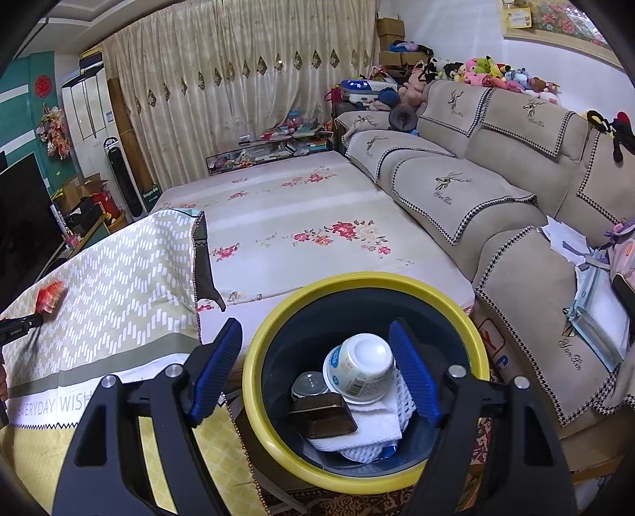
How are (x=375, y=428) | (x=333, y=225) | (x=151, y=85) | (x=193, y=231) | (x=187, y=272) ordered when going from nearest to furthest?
(x=375, y=428)
(x=187, y=272)
(x=193, y=231)
(x=333, y=225)
(x=151, y=85)

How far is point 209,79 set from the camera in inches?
73.12

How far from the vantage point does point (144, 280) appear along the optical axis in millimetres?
238

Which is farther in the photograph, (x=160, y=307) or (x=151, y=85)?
(x=151, y=85)

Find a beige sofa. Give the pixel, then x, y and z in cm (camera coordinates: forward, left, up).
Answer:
[496, 191], at (79.0, -77.0, 29.3)

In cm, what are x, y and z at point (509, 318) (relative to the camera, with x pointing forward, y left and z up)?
(56.7, -61.2, -18.3)

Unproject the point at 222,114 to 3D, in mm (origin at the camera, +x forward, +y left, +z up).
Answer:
(2187, 1015, 1596)

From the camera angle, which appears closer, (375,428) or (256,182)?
(375,428)

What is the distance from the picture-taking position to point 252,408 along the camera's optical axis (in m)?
0.176

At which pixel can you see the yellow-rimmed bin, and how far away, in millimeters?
(357, 280), 279 millimeters

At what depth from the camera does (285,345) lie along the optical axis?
0.265m

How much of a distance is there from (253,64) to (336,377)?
2.776m

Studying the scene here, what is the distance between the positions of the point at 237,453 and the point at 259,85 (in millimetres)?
2816

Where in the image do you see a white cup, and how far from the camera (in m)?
(359,367), 0.249 m

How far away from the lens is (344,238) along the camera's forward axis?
3.717 ft

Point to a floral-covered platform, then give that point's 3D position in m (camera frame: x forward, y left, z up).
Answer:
(298, 222), at (1.287, 0.088, 0.199)

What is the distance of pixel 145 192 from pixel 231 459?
2794 mm

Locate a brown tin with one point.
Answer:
(322, 415)

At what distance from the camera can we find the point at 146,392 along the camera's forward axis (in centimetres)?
6.3

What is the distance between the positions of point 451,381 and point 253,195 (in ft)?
5.623

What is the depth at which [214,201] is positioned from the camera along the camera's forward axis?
166.1 centimetres

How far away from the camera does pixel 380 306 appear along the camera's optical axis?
0.291m
